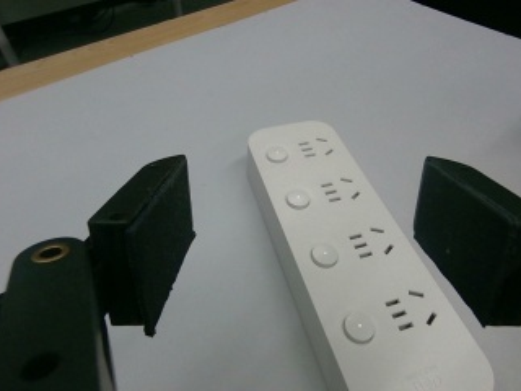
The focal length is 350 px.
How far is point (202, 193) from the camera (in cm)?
26.4
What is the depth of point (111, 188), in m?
0.264
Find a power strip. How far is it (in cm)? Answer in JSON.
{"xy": [391, 339], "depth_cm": 16.5}
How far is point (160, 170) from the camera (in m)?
0.096
